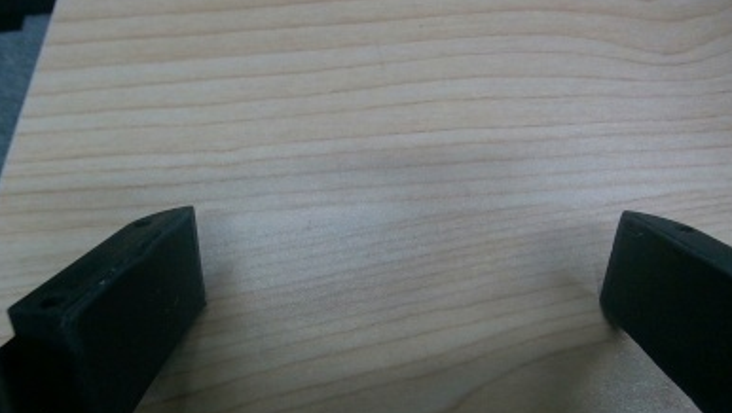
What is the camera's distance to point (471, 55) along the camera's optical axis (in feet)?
0.422

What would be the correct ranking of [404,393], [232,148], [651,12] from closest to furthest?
[404,393]
[232,148]
[651,12]

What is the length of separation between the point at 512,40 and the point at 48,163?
14.3 cm

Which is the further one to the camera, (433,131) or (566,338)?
(433,131)

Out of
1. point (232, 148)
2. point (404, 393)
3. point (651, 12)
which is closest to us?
point (404, 393)

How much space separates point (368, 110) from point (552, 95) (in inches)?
2.17

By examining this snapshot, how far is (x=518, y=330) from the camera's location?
95mm

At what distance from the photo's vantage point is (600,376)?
0.297ft

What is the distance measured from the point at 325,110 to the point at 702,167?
106mm

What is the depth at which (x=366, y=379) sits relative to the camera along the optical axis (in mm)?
91

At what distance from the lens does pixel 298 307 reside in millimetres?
97

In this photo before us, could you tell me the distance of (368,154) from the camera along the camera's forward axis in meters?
0.114

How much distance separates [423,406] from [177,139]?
0.095 m

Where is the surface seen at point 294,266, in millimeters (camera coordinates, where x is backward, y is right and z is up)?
(-102, -18, -15)

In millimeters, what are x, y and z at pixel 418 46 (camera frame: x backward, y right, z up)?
(-130, 16, 51)

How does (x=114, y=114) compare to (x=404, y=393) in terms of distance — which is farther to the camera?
(x=114, y=114)

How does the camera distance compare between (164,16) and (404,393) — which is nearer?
(404,393)

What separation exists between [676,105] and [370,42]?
0.093 m

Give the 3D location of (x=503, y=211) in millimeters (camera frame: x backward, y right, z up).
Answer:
(-107, 36, -1)

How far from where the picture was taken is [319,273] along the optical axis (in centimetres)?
10.1

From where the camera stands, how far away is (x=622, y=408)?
0.088m

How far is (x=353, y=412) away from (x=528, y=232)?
0.198 feet

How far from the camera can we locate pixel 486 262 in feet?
0.334
